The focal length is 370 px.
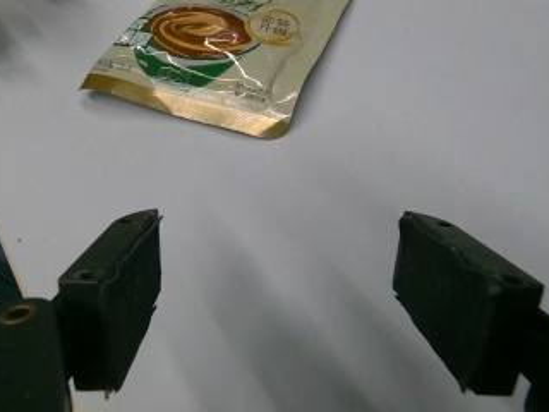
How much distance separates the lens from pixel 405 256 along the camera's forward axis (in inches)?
3.61

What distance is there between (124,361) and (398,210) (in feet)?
0.358

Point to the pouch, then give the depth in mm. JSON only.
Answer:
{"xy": [222, 59], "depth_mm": 180}

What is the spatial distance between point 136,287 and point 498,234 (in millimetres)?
120

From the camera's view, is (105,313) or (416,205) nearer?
(105,313)

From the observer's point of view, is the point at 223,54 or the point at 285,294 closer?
the point at 285,294

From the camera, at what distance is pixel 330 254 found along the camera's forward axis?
138 millimetres

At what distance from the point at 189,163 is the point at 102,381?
0.386ft

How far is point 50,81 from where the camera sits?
0.733 feet

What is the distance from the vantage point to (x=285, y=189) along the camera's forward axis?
6.12 inches

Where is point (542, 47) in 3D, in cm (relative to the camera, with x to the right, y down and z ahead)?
(11.7, -6.9, 17.3)

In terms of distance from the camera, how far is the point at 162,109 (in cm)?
18.5

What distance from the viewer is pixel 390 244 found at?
137 mm

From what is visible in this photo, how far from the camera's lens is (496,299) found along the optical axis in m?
0.066

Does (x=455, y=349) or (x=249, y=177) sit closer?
(x=455, y=349)

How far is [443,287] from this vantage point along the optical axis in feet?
0.259

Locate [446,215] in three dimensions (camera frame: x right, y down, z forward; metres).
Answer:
(0.062, 0.003, 0.140)

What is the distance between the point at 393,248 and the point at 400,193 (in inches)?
0.91
